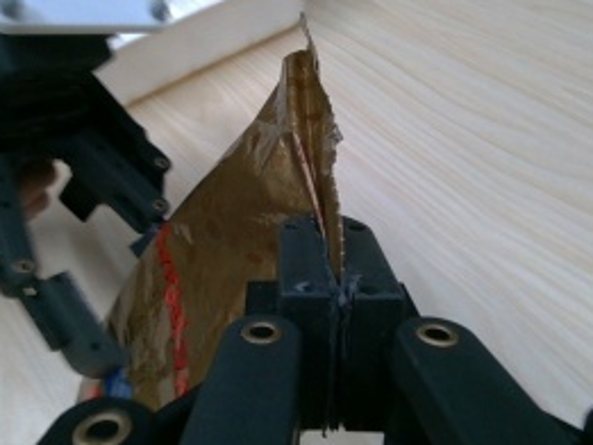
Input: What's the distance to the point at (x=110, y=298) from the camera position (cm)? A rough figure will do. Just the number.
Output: 26
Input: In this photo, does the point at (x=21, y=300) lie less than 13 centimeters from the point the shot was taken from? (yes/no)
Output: No.
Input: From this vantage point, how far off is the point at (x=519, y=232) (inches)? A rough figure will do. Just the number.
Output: 10
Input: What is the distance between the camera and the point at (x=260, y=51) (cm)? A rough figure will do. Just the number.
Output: 38
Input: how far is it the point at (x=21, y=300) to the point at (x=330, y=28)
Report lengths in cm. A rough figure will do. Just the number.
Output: 31
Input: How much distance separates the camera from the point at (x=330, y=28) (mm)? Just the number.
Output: 391
